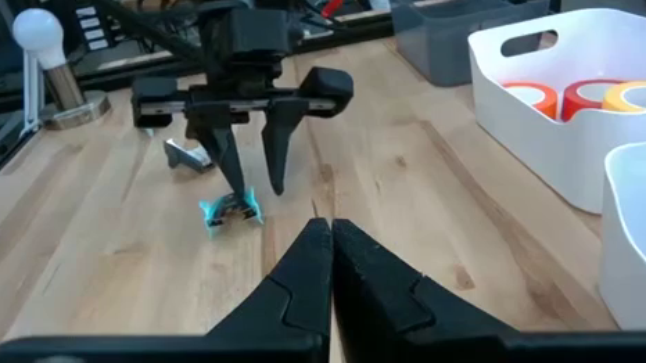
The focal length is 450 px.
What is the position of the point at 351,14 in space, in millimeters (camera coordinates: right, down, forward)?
(48, -285, 764)

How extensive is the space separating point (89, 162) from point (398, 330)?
514 millimetres

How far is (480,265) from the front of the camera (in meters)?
0.291

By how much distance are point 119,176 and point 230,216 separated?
0.173m

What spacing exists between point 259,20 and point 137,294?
213 millimetres

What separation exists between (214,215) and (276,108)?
9.7 cm

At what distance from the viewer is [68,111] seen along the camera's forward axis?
1.961ft

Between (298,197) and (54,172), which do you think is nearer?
(298,197)

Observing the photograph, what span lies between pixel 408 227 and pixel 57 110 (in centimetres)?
53.2

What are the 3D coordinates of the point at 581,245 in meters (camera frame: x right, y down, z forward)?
(0.163, 0.041, 0.294)

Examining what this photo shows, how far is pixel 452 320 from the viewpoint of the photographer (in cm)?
6.2

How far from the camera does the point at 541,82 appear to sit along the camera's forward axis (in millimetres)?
445

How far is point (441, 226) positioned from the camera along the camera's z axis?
32.8cm

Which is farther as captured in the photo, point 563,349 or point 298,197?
point 298,197

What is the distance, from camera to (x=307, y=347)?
35mm

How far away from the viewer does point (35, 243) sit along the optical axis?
379mm

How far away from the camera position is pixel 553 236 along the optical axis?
0.304 meters

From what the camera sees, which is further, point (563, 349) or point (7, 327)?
point (7, 327)

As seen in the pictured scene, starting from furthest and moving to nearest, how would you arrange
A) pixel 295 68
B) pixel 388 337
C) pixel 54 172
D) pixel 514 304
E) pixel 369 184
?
pixel 295 68, pixel 54 172, pixel 369 184, pixel 514 304, pixel 388 337

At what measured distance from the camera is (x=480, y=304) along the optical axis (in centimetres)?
26.7

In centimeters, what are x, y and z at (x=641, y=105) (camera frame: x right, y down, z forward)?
(23.2, -5.6, 33.9)

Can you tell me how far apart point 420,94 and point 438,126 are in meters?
0.081

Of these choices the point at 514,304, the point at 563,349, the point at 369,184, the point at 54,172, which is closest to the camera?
the point at 563,349
